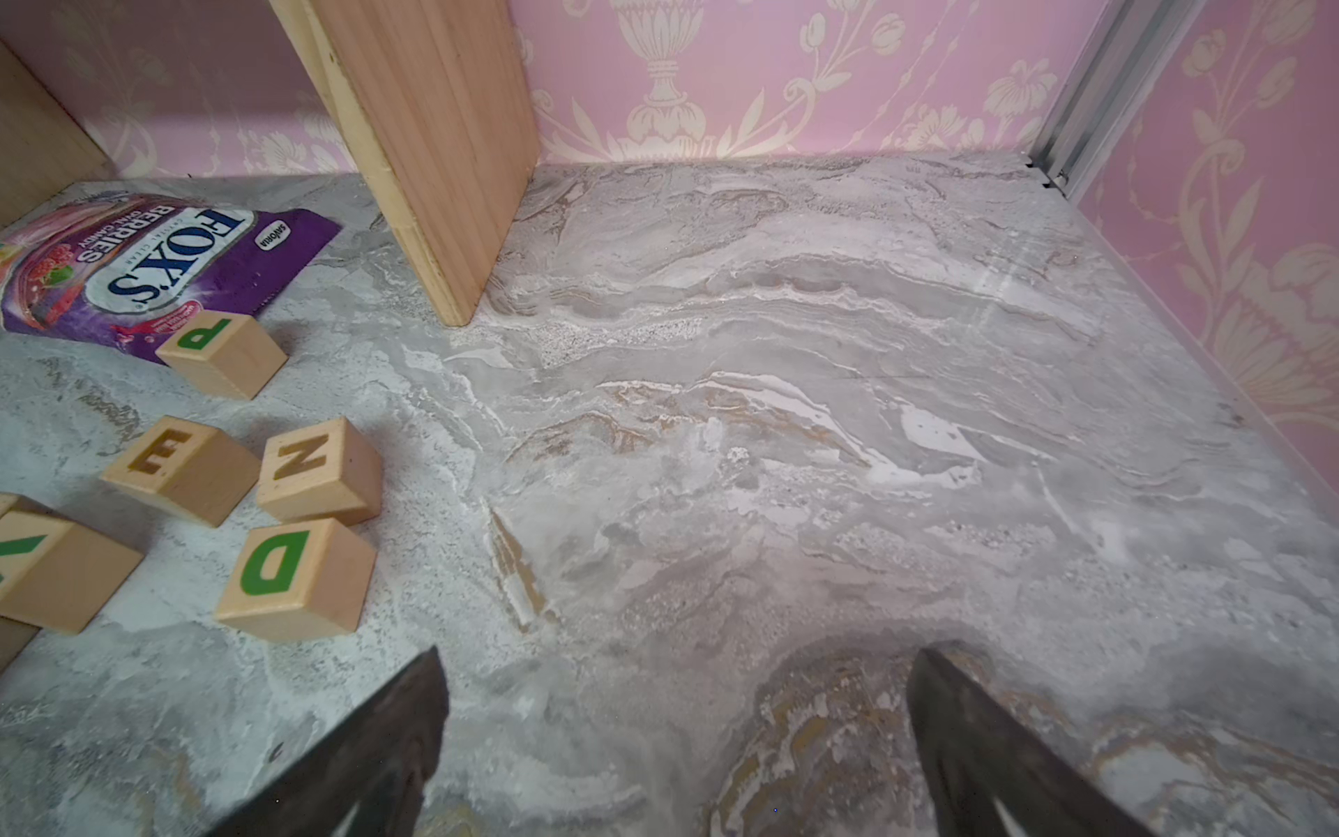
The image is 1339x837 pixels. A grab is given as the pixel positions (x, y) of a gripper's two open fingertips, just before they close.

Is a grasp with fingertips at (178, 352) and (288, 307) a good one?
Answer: No

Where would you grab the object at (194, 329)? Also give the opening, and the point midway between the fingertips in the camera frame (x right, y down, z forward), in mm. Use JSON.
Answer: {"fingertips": [[178, 400], [298, 349]], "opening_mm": 55, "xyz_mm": [-221, -17, 242]}

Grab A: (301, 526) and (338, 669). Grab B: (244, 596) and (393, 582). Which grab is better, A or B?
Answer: B

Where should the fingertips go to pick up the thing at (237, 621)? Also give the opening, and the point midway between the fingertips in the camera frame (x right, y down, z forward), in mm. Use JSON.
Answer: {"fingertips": [[203, 624], [423, 566]], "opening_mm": 77, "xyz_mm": [-130, 63, 173]}

